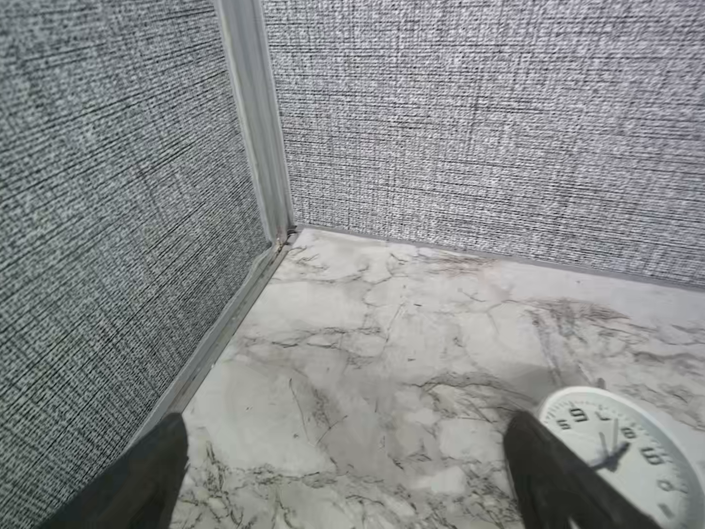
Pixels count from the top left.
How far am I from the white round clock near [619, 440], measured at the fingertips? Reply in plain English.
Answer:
Estimated at 265 millimetres.
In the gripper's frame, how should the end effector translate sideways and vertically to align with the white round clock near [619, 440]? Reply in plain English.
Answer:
Move the gripper 206 millimetres right and 141 millimetres down.
